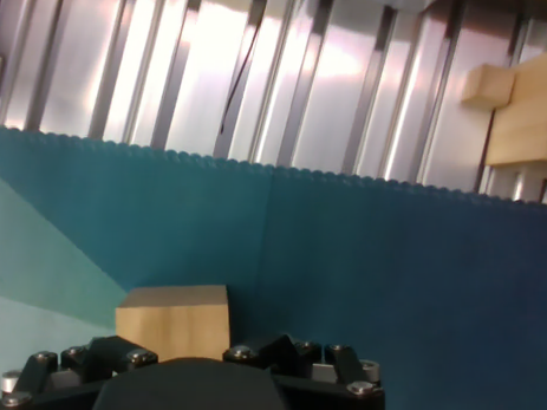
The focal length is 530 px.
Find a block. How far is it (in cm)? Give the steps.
Pixel: (170, 319)
Endpoints: (116, 325), (228, 322)
Size in the image = sqrt((228 - 116)^2 + (325 - 322)^2) = 112 px
Actual size ≈ 5.8 cm
Distance from the camera = focal length * actual size / size in the image = 530 * 5.8 / 112 = 27.4 cm
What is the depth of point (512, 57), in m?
0.331
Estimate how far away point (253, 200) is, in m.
0.332
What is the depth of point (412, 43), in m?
0.332
